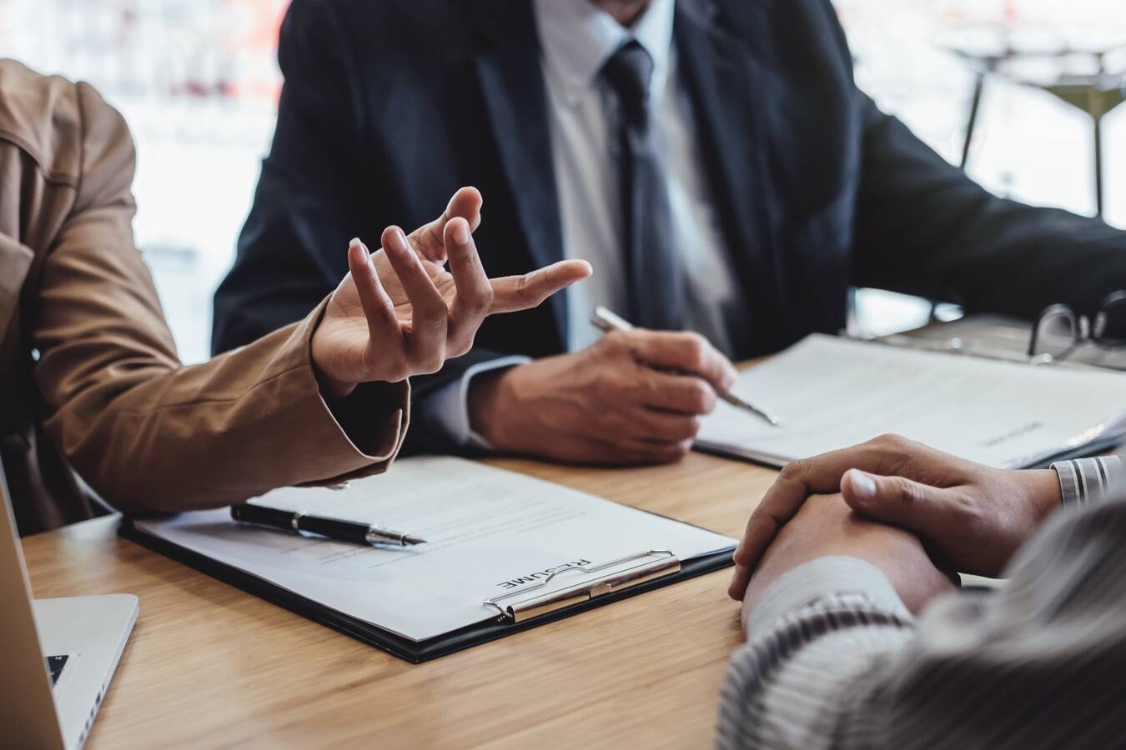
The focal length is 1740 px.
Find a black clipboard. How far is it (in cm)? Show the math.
Location: (383, 636)
Opposite edges: (118, 532), (730, 563)
Span in pixels = sqrt((730 - 118)^2 + (563 - 532)^2) = 613 px
Real span ≈ 35.3 cm
Depth = focal length * real span / span in pixels = 1740 * 35.3 / 613 = 100.2 cm
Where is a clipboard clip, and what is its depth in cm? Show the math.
Location: (588, 586)
Opposite edges: (485, 604), (678, 559)
Span in pixels = sqrt((678 - 485)^2 + (604 - 559)^2) = 198 px
Real span ≈ 11.5 cm
Depth = focal length * real span / span in pixels = 1740 * 11.5 / 198 = 101.1 cm
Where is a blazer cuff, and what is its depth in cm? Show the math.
Location: (347, 419)
Opposite edges: (298, 325), (376, 472)
Span in pixels = sqrt((376 - 298)^2 + (472 - 325)^2) = 166 px
Real span ≈ 10.7 cm
Depth = focal length * real span / span in pixels = 1740 * 10.7 / 166 = 112.2 cm
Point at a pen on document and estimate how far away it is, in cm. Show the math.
Location: (321, 525)
Opposite edges: (231, 509), (422, 543)
Span in pixels = sqrt((422 - 231)^2 + (543 - 509)^2) = 194 px
Real span ≈ 12.4 cm
Depth = focal length * real span / span in pixels = 1740 * 12.4 / 194 = 111.2 cm
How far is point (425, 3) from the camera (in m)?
1.632
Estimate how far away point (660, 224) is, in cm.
165.1
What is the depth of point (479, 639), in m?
0.966
